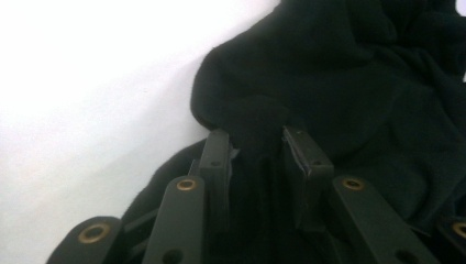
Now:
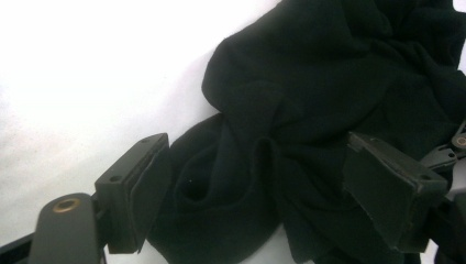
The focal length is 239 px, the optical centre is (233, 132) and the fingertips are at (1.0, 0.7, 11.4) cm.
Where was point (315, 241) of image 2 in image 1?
out of view
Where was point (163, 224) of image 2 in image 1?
out of view
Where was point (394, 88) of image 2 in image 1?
[400, 103]
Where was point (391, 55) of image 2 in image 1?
[397, 64]
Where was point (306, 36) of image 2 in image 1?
[306, 46]
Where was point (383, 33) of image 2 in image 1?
[387, 39]
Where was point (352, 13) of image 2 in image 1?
[356, 18]
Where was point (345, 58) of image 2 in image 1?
[348, 70]
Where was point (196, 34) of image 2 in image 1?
[180, 39]
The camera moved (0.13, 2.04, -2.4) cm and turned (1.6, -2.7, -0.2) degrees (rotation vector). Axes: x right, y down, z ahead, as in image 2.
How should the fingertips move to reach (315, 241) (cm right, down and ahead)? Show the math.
Match in image 1: out of view, so can't triangulate
Estimated depth ~ 14.3 cm
Right of the camera = (x - centre x) * depth / focal length = (315 - 233) * 14.3 / 239 = 4.9 cm
Down from the camera = (y - centre y) * depth / focal length = (241 - 132) * 14.3 / 239 = 6.5 cm
Offset = (right, down, depth) - fingertips = (4.9, 6.5, 14.3) - (1.0, 0.7, 11.4) = (3.9, 5.8, 2.9) cm
Would the fingertips close on that exact spot? no
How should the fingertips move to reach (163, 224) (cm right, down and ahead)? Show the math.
Match in image 1: out of view, so can't triangulate
Estimated depth ~ 13.0 cm
Right of the camera = (x - centre x) * depth / focal length = (163 - 233) * 13.0 / 239 = -3.8 cm
Down from the camera = (y - centre y) * depth / focal length = (224 - 132) * 13.0 / 239 = 5.0 cm
Offset = (right, down, depth) - fingertips = (-3.8, 5.0, 13.0) - (1.0, 0.7, 11.4) = (-4.8, 4.3, 1.6) cm
Would the fingertips close on that exact spot? no
